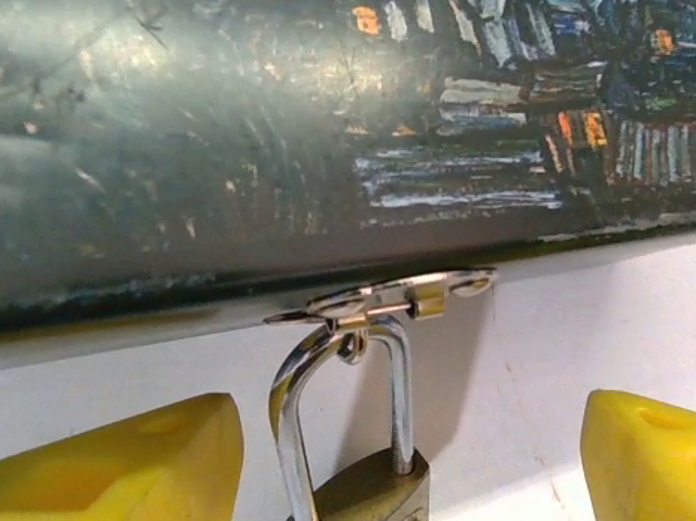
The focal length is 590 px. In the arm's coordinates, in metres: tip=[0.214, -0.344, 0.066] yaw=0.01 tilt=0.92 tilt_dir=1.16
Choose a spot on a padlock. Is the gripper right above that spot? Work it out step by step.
Padlock: pixel (356, 503)
Going straight down, the gripper lands at: (383, 418)
Error right in the picture ≈ 0.001 m
Error up in the picture ≈ -0.015 m
Picture right, in the arm's axes = (cos(yaw), sin(yaw)) = (cos(0.01), sin(0.01)) = (1.000, 0.010)
Picture up, in the arm's axes = (-sin(yaw), cos(yaw)) = (-0.010, 1.000)
Move = error right × picture right + error up × picture up = 0.001 × (1.000, 0.010) + (-0.015) × (-0.010, 1.000) = (0.001, -0.015) m
Target = tip + move = (0.214, -0.344) + (0.001, -0.015) = (0.215, -0.359) m
Length of the move = √(0.001² + (-0.015)²) = 0.015 m
Lined up (within 0.02 m)? 0.015 < 0.02, so yes
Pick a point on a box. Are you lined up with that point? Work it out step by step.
Box: pixel (371, 72)
Going straight down, the gripper lands at: (383, 418)
Error right in the picture ≈ -0.025 m
Error up in the picture ≈ 0.035 m
Picture right, in the arm's axes = (cos(yaw), sin(yaw)) = (cos(0.01), sin(0.01)) = (1.000, 0.010)
Picture up, in the arm's axes = (-sin(yaw), cos(yaw)) = (-0.010, 1.000)
Move = error right × picture right + error up × picture up = -0.025 × (1.000, 0.010) + 0.035 × (-0.010, 1.000) = (-0.025, 0.035) m
Target = tip + move = (0.214, -0.344) + (-0.025, 0.035) = (0.189, -0.309) m
Length of the move = √((-0.025)² + 0.035²) = 0.043 m
Lined up (within 0.02 m)? 0.043 ≥ 0.02, so no
